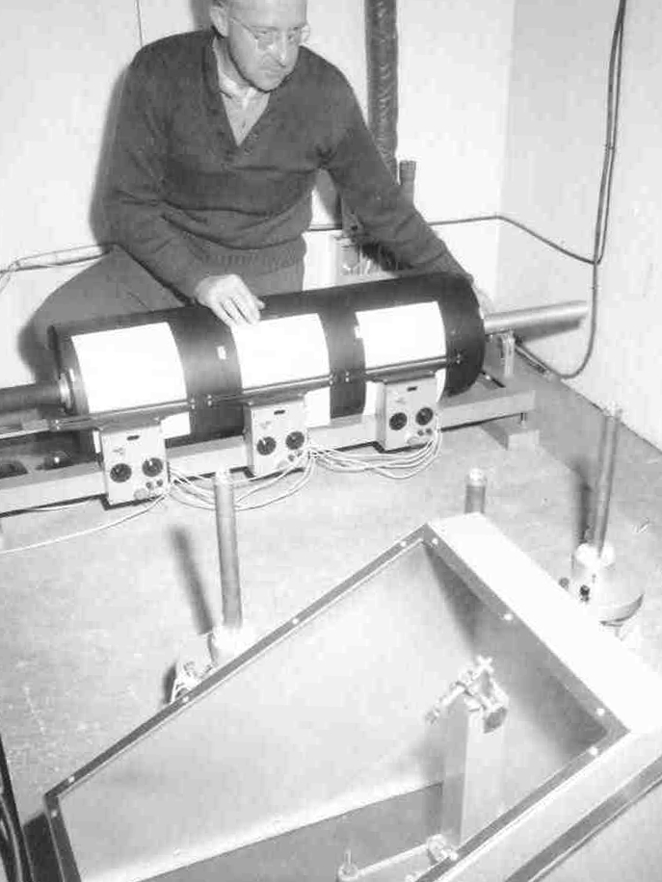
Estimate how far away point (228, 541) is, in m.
1.35
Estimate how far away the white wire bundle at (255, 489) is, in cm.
240.2
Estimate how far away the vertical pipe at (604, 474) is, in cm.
172.4
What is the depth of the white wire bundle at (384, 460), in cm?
251.2
